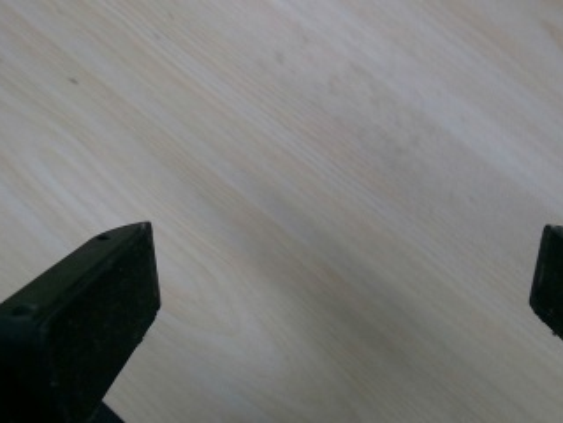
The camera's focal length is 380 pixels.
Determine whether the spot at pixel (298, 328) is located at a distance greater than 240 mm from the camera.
no

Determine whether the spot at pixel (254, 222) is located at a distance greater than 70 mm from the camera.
yes

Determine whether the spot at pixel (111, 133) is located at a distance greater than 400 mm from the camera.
no

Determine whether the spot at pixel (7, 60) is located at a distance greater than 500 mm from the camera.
no

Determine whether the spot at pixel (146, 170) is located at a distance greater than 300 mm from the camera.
no

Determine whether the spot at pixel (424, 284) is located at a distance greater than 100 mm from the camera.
yes

